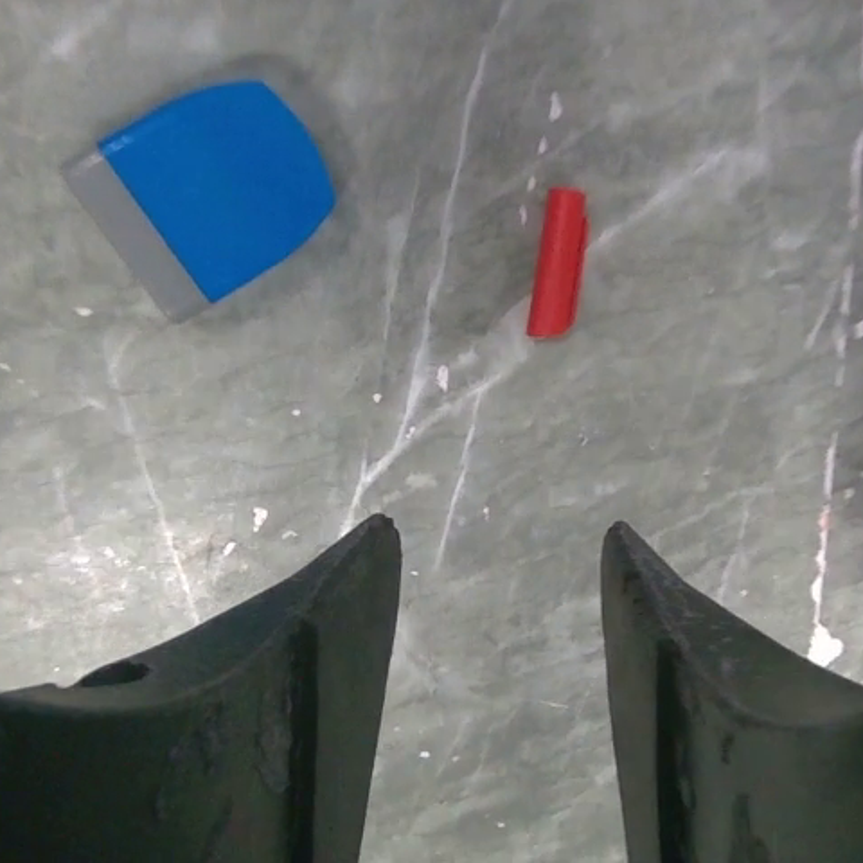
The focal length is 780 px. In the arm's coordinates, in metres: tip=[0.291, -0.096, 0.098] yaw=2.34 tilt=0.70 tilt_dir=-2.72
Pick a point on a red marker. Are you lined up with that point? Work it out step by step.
Red marker: pixel (563, 241)
Going straight down, the gripper lands at: (430, 426)
Gap right in the image: about 0.037 m
Gap up in the image: about 0.054 m
Image right, in the arm's axes = (cos(yaw), sin(yaw)) = (cos(2.34), sin(2.34)) = (-0.696, 0.718)
Image up, in the arm's axes = (-sin(yaw), cos(yaw)) = (-0.718, -0.696)
Move = gap right * image right + gap up * image up = 0.037 * (-0.696, 0.718) + 0.054 * (-0.718, -0.696) = (-0.065, -0.011) m
New position = tip + move = (0.291, -0.096) + (-0.065, -0.011) = (0.226, -0.107) m
Length of the move = sqrt((-0.065)^2 + (-0.011)^2) = 0.066 m
Lined up (within 0.02 m)? 0.066 >= 0.02, so no
